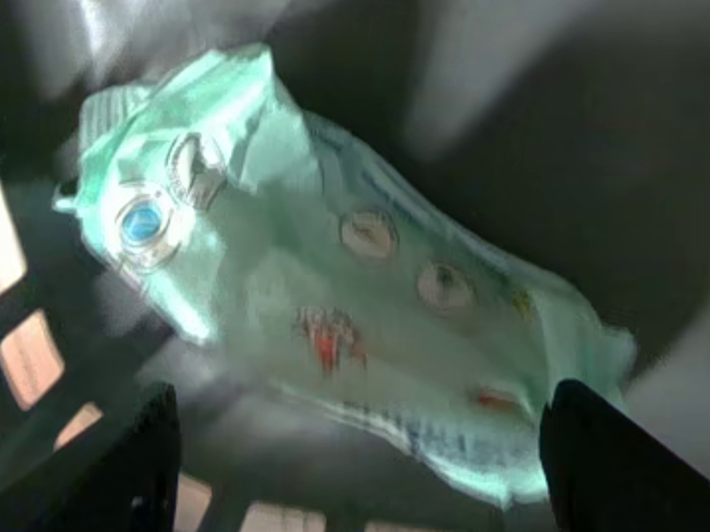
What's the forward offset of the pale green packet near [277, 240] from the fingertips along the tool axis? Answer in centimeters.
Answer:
The pale green packet near [277, 240] is 2.1 cm ahead.
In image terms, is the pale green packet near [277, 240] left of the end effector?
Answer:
yes
